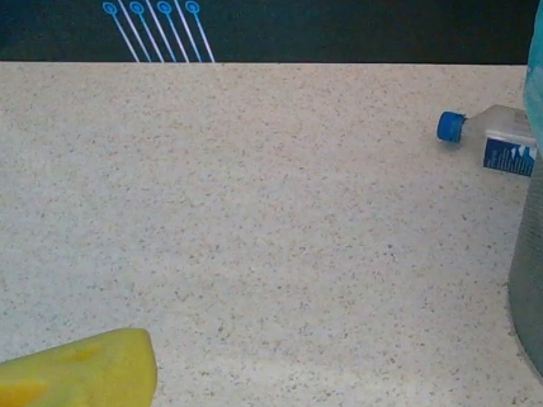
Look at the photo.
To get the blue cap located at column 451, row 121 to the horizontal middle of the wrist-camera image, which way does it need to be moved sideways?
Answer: Left
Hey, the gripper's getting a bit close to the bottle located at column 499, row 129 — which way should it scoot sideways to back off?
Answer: Left
